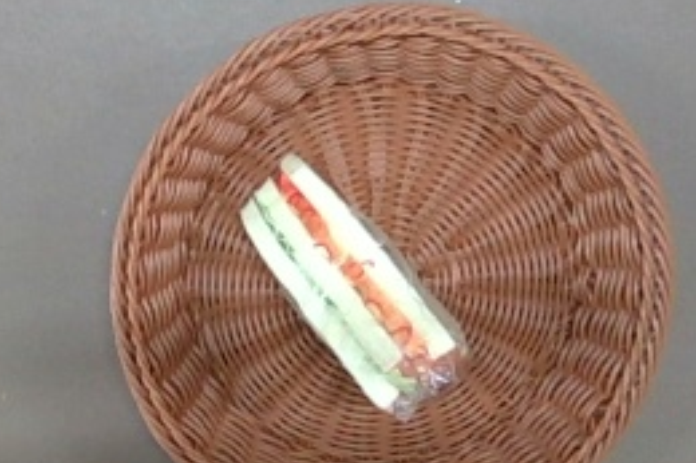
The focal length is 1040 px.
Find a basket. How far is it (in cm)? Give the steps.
Position in the image: (579, 424)
Edges: (111, 278), (670, 278)
Size in pixels = 670 - 111 = 559 px
Physical size ~ 29.2 cm
Distance from the camera = focal length * physical size / size in pixels = 1040 * 29.2 / 559 = 54.3 cm
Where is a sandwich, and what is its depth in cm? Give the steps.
Position in the image: (352, 285)
Edges: (306, 319), (392, 250)
Size in pixels = sqrt((392 - 306)**2 + (319 - 250)**2) = 110 px
Physical size ~ 5.4 cm
Distance from the camera = focal length * physical size / size in pixels = 1040 * 5.4 / 110 = 51.1 cm
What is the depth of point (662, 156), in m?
0.583
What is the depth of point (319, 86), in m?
0.558
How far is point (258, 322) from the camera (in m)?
0.592
